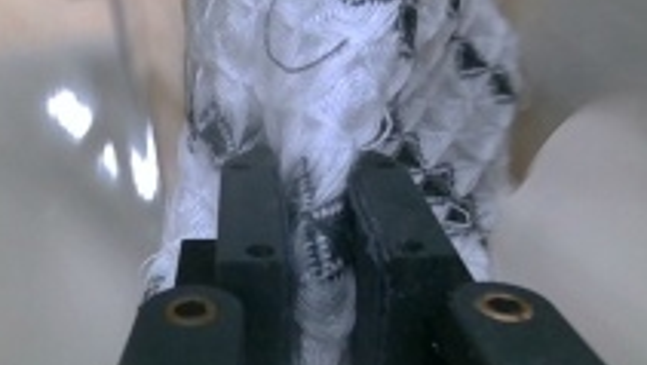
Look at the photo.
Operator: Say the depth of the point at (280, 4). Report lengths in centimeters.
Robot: About 11.3 centimeters.
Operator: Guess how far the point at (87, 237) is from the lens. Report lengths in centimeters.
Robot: 17.8 centimeters or so.
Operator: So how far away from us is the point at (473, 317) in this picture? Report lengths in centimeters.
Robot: It's about 7.2 centimeters away.
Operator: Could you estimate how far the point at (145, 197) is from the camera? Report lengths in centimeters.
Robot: Around 18.6 centimeters.
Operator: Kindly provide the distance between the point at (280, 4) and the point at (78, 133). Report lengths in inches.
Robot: Approximately 4.2 inches.
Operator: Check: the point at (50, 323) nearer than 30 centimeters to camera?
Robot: yes
